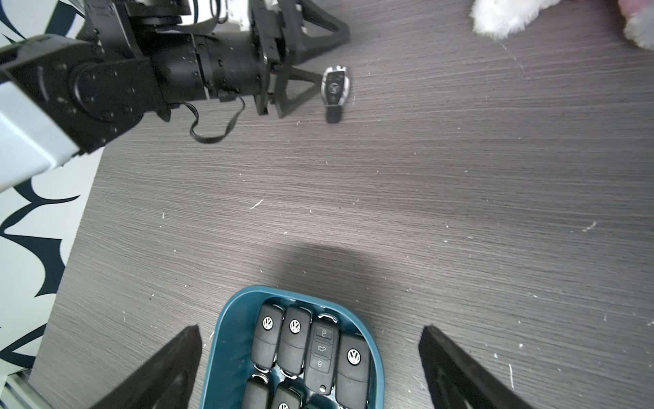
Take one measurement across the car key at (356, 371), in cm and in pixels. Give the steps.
True span ≈ 3.1 cm
Edges: (337, 370), (369, 372)
Span in the image = √((369 - 337)² + (372 - 370)²) = 32 px
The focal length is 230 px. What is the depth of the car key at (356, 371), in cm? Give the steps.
Depth = focal length × true span / span in the image = 230 × 3.1 / 32 = 22.3 cm
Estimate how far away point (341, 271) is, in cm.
26.9
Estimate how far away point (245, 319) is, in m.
0.254
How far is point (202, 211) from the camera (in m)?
0.371
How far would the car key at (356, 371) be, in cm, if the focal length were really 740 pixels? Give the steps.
Depth = focal length × true span / span in the image = 740 × 3.1 / 32 = 71.7 cm
